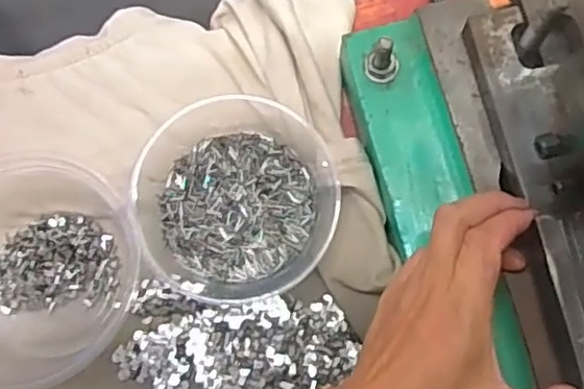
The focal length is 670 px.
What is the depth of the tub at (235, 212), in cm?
41.8
